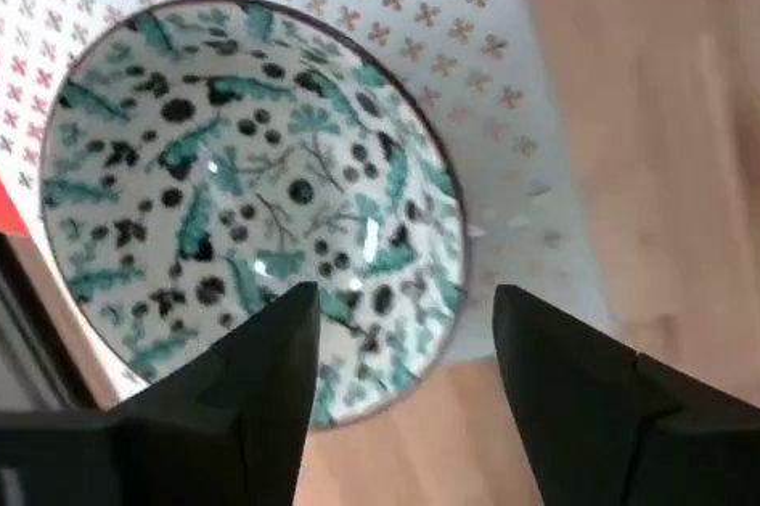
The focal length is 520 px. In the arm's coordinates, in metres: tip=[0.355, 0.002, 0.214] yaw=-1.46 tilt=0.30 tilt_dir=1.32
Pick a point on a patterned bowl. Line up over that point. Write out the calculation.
Patterned bowl: at (245, 169)
Spot straight below the gripper: (460, 225)
Gap right in the picture: about -0.072 m
Gap up in the picture: about 0.020 m
Picture right, in the arm's axes = (cos(yaw), sin(yaw)) = (cos(-1.46), sin(-1.46)) = (0.111, -0.994)
Picture up, in the arm's axes = (-sin(yaw), cos(yaw)) = (0.994, 0.111)
Move = gap right * picture right + gap up * picture up = -0.072 * (0.111, -0.994) + 0.020 * (0.994, 0.111) = (0.012, 0.074) m
Goal = tip + move = (0.355, 0.002) + (0.012, 0.074) = (0.367, 0.076) m
Length of the move = sqrt(0.012^2 + 0.074^2) = 0.075 m
Lined up already (within 0.02 m)? 0.075 >= 0.02, so no
